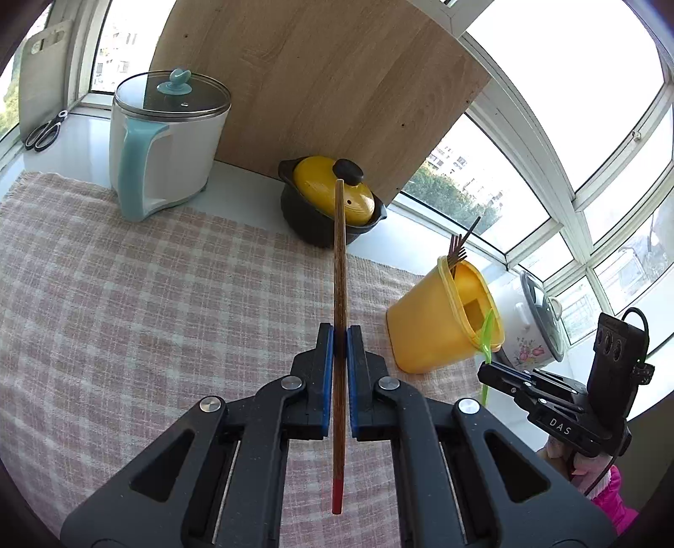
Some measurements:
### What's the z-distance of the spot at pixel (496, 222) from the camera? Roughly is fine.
82 cm.

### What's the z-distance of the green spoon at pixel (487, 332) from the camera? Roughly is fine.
28 cm.

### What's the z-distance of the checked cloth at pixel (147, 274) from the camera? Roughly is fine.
24 cm.

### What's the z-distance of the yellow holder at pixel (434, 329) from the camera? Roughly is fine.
31 cm.

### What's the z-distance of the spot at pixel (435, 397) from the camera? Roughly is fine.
36 cm.

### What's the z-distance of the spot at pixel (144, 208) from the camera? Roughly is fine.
24 cm.

